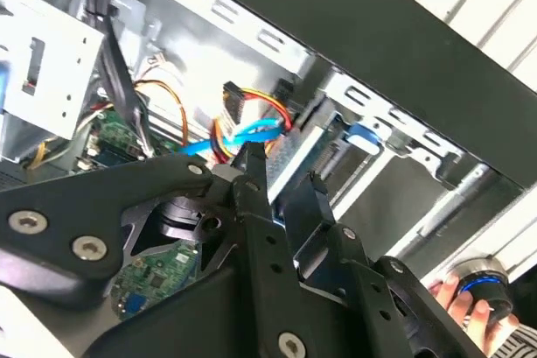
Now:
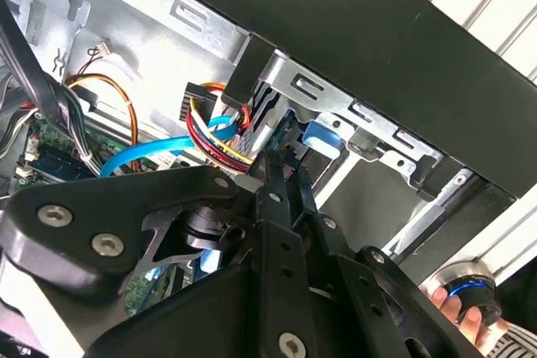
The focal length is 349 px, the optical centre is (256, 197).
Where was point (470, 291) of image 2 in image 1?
[483, 286]
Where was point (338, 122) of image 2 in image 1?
[377, 124]
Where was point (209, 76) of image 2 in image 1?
[251, 83]
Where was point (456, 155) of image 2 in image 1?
[475, 152]
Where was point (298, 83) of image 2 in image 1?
[350, 93]
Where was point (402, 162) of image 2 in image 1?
[429, 158]
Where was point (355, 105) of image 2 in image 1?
[393, 110]
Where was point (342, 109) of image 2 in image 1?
[383, 114]
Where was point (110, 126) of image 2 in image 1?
[161, 126]
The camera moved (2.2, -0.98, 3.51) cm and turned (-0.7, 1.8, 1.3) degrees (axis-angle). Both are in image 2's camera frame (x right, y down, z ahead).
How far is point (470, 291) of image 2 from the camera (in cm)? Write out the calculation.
Match in image 1: (483, 286)
Lens distortion: small
Corrected for the turn = (483, 286) rotated by (0.7, -1.8, -1.3) degrees = (469, 275)
Parallax in y = 275 - 291 = -16 px
Pixels from centre = 275 - 197 = 78 px
Depth = (focal length × move down - pixels from centre × move ahead) / parallax = (349 × (-0.98) - 78 × 3.51) / (-16) = (-342.02 - 273.78) / (-16) = -615.8 / (-16) = 38.5 cm
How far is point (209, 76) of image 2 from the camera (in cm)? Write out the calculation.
Match in image 1: (251, 83)
Lens distortion: small
Corrected for the turn = (251, 83) rotated by (0.7, -1.8, -1.3) degrees = (237, 78)
Parallax in x = 237 - 209 = 28 px
Pixels from centre = 237 - 256 = -19 px
Depth = (focal length × move right - pixels from centre × move ahead) / parallax = (349 × 2.2 - (-19) × 3.51) / 28 = (767.8 - (-66.69)) / 28 = 834.49 / 28 = 29.8 cm
